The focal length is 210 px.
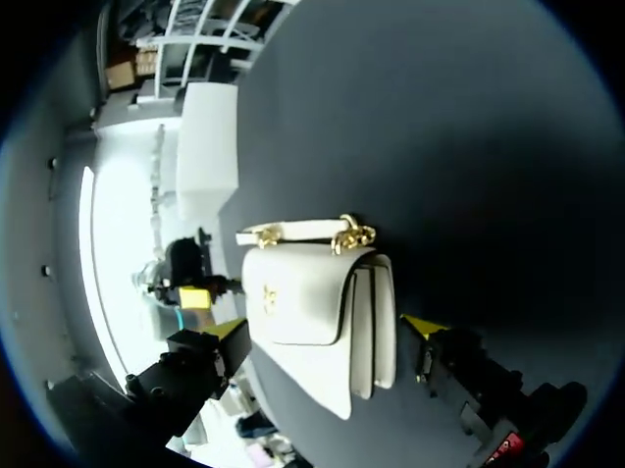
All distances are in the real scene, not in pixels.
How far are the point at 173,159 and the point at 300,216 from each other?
299.1 cm

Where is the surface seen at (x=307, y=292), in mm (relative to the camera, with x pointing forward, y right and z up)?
(142, -4, -41)

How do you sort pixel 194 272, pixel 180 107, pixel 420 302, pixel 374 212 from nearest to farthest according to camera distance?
pixel 420 302 → pixel 374 212 → pixel 194 272 → pixel 180 107

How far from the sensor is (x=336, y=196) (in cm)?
18.8

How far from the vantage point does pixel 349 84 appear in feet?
0.507

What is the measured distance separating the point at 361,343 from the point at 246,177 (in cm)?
35.9

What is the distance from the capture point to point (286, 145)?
0.252 metres

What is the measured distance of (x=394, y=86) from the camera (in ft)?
0.393

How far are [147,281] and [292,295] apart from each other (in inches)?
14.25

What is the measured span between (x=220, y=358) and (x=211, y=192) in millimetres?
430

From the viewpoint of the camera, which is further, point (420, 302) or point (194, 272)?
point (194, 272)

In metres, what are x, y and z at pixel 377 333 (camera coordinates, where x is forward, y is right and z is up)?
(0.145, 0.050, -0.078)

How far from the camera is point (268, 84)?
0.959 feet

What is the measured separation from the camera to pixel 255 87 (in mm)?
343

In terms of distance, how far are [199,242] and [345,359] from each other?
1789mm

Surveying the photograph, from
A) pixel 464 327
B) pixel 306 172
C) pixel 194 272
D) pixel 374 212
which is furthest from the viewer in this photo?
pixel 194 272

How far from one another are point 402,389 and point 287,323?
0.399ft

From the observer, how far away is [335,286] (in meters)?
0.122

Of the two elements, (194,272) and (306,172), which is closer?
(306,172)

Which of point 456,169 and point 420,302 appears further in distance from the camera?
point 420,302

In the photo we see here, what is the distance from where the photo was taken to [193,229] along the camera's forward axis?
211.8cm

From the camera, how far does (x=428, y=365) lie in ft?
0.219

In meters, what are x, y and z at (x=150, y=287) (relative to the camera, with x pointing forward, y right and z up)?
(0.279, -0.291, -0.092)
